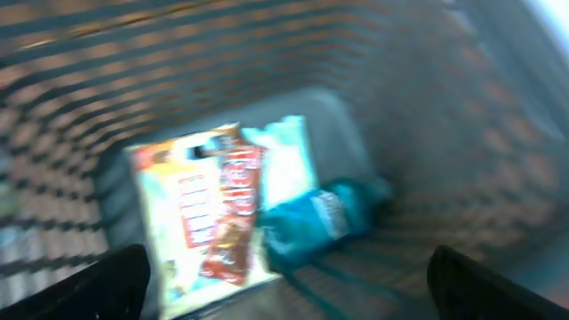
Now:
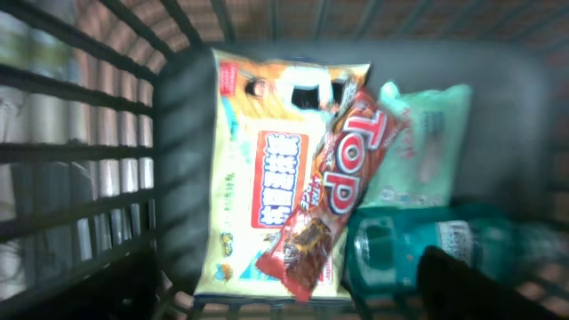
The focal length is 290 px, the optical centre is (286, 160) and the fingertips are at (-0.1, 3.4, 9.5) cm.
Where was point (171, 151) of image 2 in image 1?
[115, 224]
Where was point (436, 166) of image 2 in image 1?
[300, 166]
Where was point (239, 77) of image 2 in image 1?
[148, 156]
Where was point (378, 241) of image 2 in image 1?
[280, 225]
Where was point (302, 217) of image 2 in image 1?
[221, 225]
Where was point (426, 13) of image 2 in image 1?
[255, 84]
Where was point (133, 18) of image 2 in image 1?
[65, 139]
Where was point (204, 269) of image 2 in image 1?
[161, 300]
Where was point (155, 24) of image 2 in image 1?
[79, 140]
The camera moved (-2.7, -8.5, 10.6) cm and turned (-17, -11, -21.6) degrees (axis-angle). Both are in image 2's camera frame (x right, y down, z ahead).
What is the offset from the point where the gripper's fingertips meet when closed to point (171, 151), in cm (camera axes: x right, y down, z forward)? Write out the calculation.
In image 1: (115, 224)
Lens distortion: small
Corrected for the turn = (115, 224) rotated by (17, 11, 21.6) degrees = (186, 85)
Parallax in y = 85 - 151 = -66 px
Pixels from centre = 85 - 160 = -75 px
Depth = (focal length · move down - pixels from centre · move ahead) / parallax = (290 · (-8.5) - (-75) · 10.6) / (-66) = (-2465 - (-795)) / (-66) = -1670 / (-66) = 25.3 cm
Right of the camera = (x - centre x) · depth / focal length = (171 - 286) · 25.3 / 290 = -10.0 cm
Down from the camera = (y - centre y) · depth / focal length = (151 - 160) · 25.3 / 290 = -0.8 cm
Offset = (right, down, depth) - fingertips = (-10.0, -0.8, 25.3) - (-0.1, 3.4, 9.5) = (-9.9, -4.2, 15.8) cm
Would closing now pinch that exact spot? no
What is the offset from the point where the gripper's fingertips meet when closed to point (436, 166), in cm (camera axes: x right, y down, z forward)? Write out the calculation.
In image 1: (300, 166)
Lens distortion: small
Corrected for the turn = (300, 166) rotated by (17, 11, 21.6) degrees = (371, 95)
Parallax in y = 95 - 166 = -71 px
Pixels from centre = 95 - 160 = -65 px
Depth = (focal length · move down - pixels from centre · move ahead) / parallax = (290 · (-8.5) - (-65) · 10.6) / (-71) = (-2465 - (-689)) / (-71) = -1776 / (-71) = 25.0 cm
Right of the camera = (x - centre x) · depth / focal length = (436 - 286) · 25.0 / 290 = 12.9 cm
Down from the camera = (y - centre y) · depth / focal length = (166 - 160) · 25.0 / 290 = 0.5 cm
Offset = (right, down, depth) - fingertips = (12.9, 0.5, 25.0) - (-0.1, 3.4, 9.5) = (13.0, -2.9, 15.5) cm
Would closing now pinch that exact spot? no
